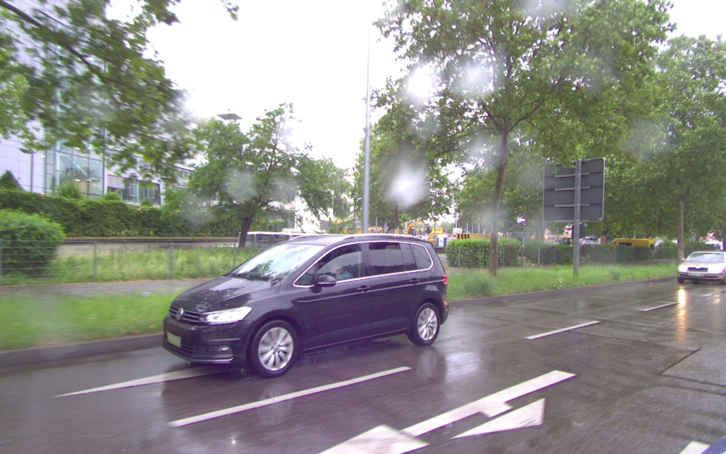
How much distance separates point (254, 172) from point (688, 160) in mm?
26182

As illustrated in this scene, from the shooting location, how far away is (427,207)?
43030 mm

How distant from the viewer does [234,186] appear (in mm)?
23769

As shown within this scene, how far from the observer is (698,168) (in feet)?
102

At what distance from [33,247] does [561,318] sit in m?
15.0

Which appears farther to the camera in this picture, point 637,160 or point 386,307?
point 637,160

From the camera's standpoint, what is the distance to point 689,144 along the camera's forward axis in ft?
93.1

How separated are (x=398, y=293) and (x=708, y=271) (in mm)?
20714

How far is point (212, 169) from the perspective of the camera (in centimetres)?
2509

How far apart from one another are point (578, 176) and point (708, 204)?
28654mm

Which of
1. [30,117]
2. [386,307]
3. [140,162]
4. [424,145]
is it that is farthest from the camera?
[424,145]

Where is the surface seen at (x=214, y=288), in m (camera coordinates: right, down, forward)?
(-1.86, 0.74, 5.62)

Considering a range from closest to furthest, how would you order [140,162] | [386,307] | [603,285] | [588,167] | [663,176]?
[386,307], [140,162], [603,285], [588,167], [663,176]

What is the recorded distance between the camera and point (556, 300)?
532 inches

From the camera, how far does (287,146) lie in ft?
87.3

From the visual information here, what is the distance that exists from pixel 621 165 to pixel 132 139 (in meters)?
32.0

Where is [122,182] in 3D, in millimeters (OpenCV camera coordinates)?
(-5620, -1006, 10438)

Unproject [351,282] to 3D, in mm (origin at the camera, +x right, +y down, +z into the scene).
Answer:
(-160, 702, 6034)

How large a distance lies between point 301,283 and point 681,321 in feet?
27.7

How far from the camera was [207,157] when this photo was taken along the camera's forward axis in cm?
2821

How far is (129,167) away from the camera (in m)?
11.4

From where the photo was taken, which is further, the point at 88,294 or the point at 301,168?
the point at 301,168

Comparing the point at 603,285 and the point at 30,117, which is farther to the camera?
the point at 603,285
